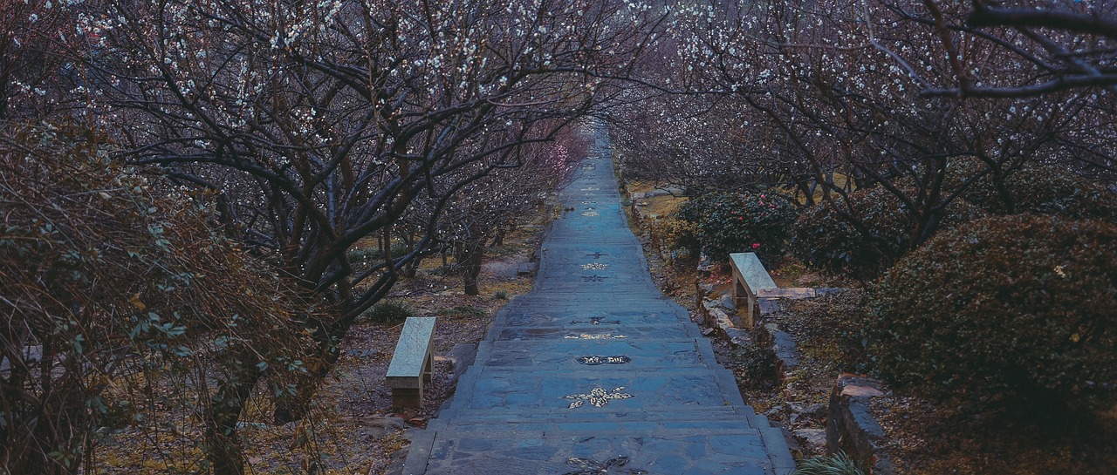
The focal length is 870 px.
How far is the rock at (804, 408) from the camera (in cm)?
684.8
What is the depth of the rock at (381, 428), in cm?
705.9
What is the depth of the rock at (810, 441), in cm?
628.9
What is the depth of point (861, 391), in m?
5.809
